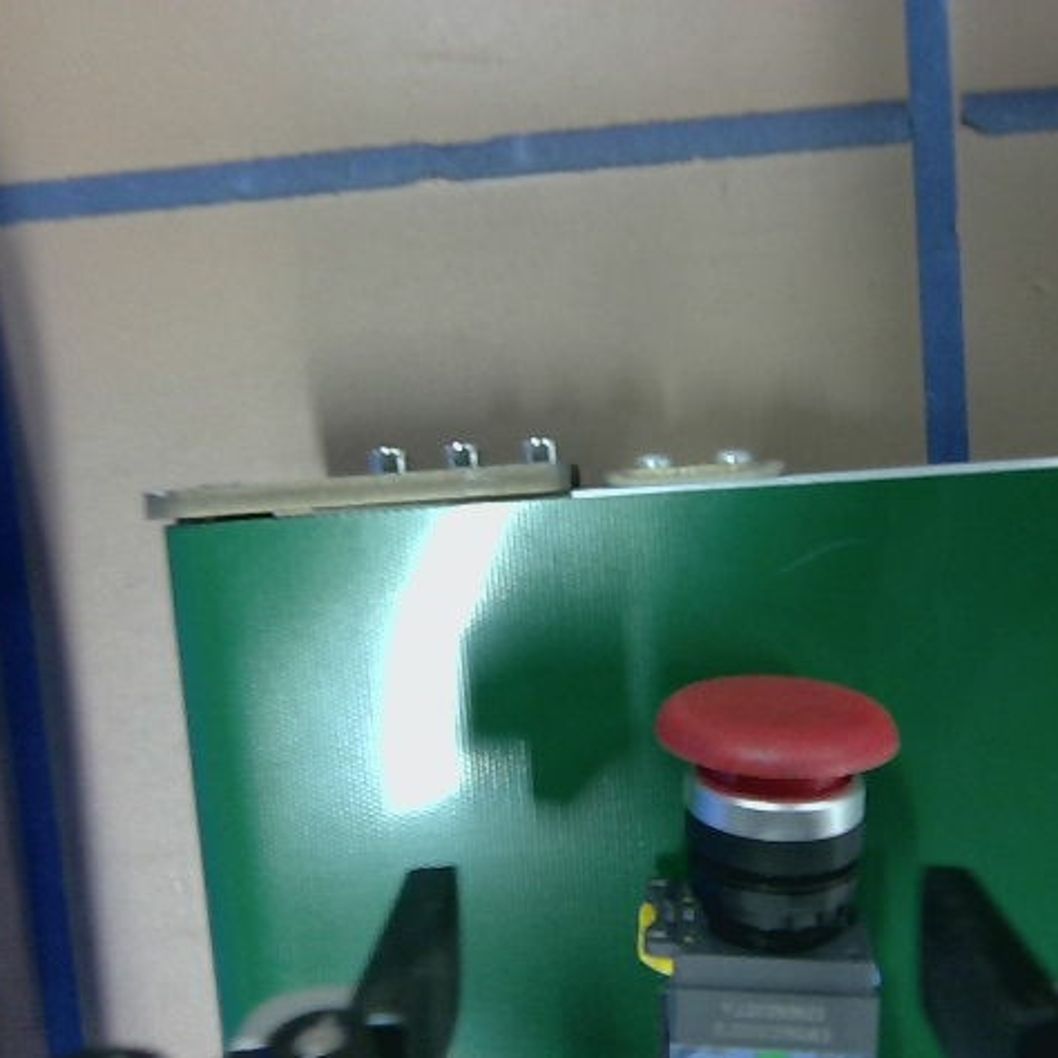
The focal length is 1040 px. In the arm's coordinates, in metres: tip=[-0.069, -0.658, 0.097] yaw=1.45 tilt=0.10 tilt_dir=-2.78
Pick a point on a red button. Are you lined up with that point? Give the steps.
Red button: pixel (797, 731)
Spot straight below the gripper: (700, 871)
Gap right in the picture ~ 0.017 m
Gap up in the picture ~ 0.024 m
Picture right, in the arm's axes = (cos(yaw), sin(yaw)) = (cos(1.45), sin(1.45)) = (0.121, 0.993)
Picture up, in the arm's axes = (-sin(yaw), cos(yaw)) = (-0.993, 0.121)
Move = gap right * picture right + gap up * picture up = 0.017 * (0.121, 0.993) + 0.024 * (-0.993, 0.121) = (-0.022, 0.020) m
Target = tip + move = (-0.069, -0.658) + (-0.022, 0.020) = (-0.091, -0.638) m
Length of the move = sqrt((-0.022)**2 + 0.020**2) = 0.030 m
Lined up (within 0.02 m)? 0.030 >= 0.02, so no
